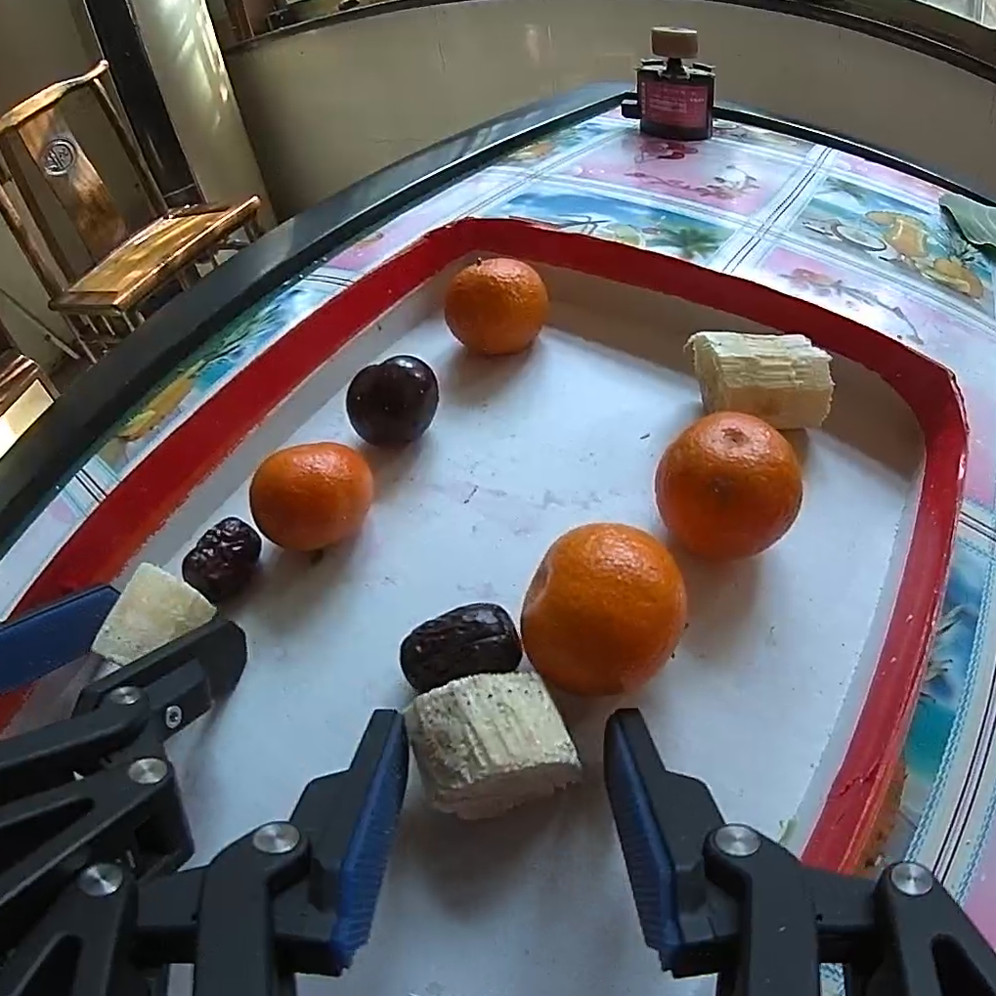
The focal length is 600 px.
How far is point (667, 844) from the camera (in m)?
0.077
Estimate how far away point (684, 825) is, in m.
0.081
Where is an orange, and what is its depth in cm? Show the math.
Pixel: (604, 609)
Edge pixels: (565, 690), (644, 531)
Span in pixels = √((644 − 565)² + (690 − 531)²) = 178 px
True span ≈ 3.6 cm
Distance from the camera = focal length × true span / span in pixels = 600 × 3.6 / 178 = 12.1 cm
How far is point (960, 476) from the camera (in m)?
0.123
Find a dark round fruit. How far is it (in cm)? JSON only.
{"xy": [392, 398], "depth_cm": 16.8}
